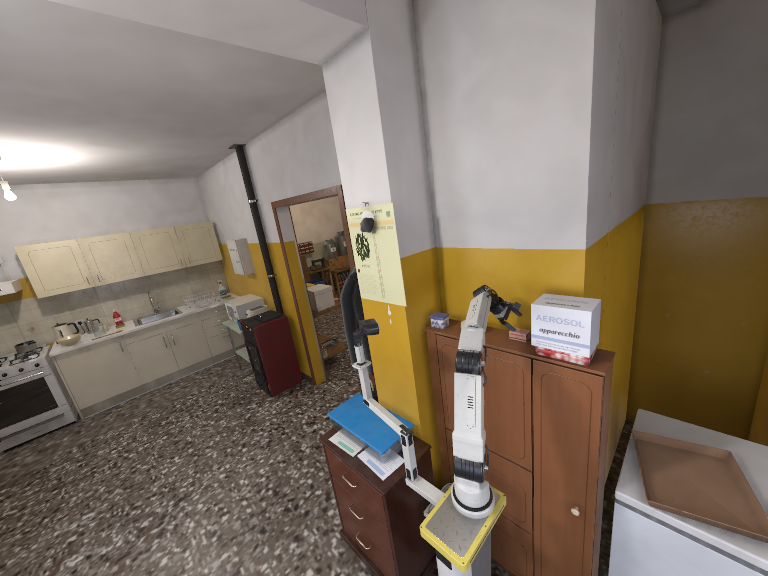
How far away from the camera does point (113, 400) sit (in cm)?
379.7

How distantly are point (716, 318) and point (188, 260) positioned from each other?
221.20 inches

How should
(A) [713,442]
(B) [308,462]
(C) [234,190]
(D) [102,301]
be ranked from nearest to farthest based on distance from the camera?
(A) [713,442] → (B) [308,462] → (C) [234,190] → (D) [102,301]

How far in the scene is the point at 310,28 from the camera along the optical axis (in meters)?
1.047

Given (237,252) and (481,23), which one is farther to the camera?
(237,252)

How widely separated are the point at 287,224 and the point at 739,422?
3.918m

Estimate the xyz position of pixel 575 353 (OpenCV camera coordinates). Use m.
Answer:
(0.654, 0.224, 1.019)

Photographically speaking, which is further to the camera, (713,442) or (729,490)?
(713,442)

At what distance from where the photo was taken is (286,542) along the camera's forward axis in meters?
1.907

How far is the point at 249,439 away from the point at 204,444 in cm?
45.0

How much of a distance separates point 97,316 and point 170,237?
1.387 meters

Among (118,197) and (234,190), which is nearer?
(234,190)

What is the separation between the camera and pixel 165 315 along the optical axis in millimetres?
4412

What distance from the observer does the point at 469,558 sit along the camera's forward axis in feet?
2.677

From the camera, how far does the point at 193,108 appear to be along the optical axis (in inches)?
79.96

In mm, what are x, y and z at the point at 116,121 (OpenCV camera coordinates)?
(-1848, -1150, 2059)

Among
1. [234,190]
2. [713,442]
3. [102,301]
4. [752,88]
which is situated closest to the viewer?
[713,442]

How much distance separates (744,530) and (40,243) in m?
5.720

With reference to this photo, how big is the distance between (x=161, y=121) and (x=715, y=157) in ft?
11.858

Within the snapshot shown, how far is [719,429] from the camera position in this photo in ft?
6.800

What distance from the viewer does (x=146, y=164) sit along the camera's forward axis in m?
3.360

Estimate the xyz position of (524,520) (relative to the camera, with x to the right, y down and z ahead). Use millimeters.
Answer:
(651, 1077, 1382)

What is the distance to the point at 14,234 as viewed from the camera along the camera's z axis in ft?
11.294
